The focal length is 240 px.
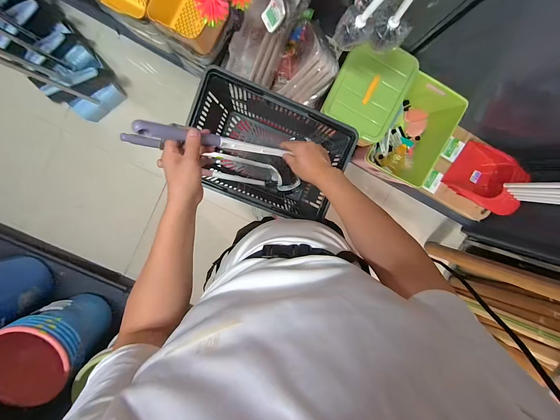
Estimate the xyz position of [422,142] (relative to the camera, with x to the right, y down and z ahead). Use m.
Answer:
(0.714, -0.340, 1.207)

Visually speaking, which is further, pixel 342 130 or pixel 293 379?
pixel 342 130

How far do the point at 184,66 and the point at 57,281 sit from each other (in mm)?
1326

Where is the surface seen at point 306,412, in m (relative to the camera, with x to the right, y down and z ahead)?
(0.019, 0.148, 0.176)

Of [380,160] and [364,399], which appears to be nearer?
[364,399]

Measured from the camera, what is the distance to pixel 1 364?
942 mm

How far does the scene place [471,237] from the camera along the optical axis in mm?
1641

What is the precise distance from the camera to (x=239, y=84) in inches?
26.56

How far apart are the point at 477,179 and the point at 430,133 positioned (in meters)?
0.43

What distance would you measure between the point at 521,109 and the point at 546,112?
11.6 cm

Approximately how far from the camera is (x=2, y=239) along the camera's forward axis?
4.627ft

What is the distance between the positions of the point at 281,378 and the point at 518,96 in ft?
5.42

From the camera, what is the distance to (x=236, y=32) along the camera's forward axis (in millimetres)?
1035

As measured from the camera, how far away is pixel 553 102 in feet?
3.39

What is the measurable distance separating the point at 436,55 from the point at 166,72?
5.117 feet

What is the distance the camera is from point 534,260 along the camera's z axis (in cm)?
136.7

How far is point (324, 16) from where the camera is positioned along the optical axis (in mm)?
943

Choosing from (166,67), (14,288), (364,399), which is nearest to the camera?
(364,399)

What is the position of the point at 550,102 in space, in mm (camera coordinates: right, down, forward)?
(1171, -466, 1045)

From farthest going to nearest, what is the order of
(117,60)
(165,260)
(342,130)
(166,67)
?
(166,67) → (117,60) → (342,130) → (165,260)

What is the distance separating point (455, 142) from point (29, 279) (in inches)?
89.73

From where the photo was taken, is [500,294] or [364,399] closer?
[364,399]

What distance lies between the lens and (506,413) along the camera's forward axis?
0.17 m
